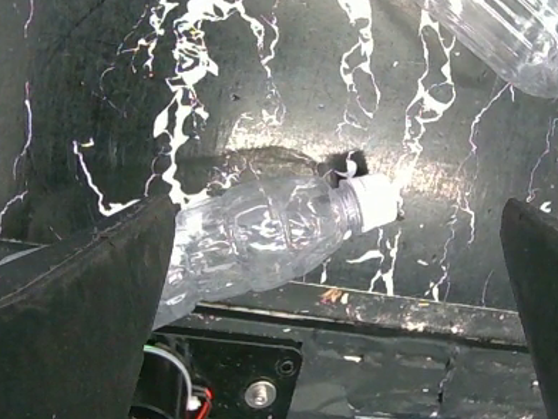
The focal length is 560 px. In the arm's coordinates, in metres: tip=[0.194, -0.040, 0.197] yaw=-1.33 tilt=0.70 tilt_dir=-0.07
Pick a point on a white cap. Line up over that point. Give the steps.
White cap: at (377, 197)
Going straight down, the gripper lands at: (263, 109)
Offset right in the image ≈ 0.058 m
Offset up in the image ≈ -0.045 m
Image right, in the arm's axes = (cos(yaw), sin(yaw)) = (cos(-1.33), sin(-1.33)) = (0.238, -0.971)
Image up, in the arm's axes = (-sin(yaw), cos(yaw)) = (0.971, 0.238)
Move = offset right · image right + offset up · image up = 0.058 · (0.238, -0.971) + (-0.045) · (0.971, 0.238) = (-0.030, -0.067) m
Target = tip + move = (0.194, -0.040) + (-0.030, -0.067) = (0.164, -0.107) m
Distance to move = √((-0.030)² + (-0.067)²) = 0.073 m
Lined up before moving (within 0.02 m)? 0.073 ≥ 0.02, so no
